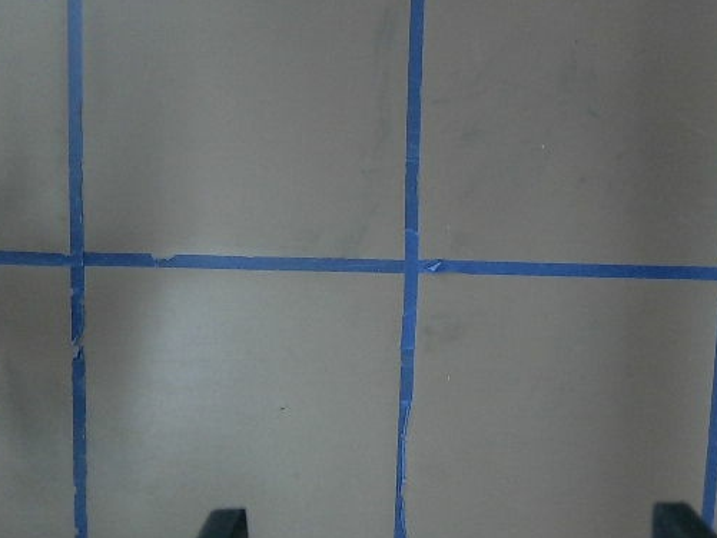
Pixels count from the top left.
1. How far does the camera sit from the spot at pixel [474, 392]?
roughly 49.3 cm
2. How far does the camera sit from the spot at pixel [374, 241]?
roughly 48.7 cm
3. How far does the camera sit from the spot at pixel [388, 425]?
roughly 49.7 cm
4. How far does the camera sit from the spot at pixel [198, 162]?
roughly 48.7 cm
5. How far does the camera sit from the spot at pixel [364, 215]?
roughly 48.6 cm
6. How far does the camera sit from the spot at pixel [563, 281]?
roughly 48.4 cm
